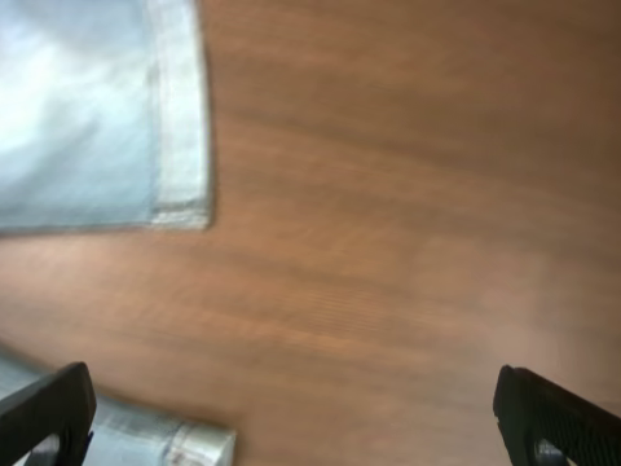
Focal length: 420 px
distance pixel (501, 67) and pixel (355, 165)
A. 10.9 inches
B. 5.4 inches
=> B. 5.4 inches
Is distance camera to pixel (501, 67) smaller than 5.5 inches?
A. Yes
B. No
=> B. No
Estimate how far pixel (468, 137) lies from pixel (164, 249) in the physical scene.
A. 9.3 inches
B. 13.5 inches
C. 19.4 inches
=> A. 9.3 inches
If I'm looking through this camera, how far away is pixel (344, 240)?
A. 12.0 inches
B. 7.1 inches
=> A. 12.0 inches
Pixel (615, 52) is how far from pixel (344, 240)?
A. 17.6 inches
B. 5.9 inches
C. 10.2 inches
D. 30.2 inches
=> C. 10.2 inches
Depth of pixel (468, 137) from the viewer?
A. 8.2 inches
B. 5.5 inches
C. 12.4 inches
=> C. 12.4 inches
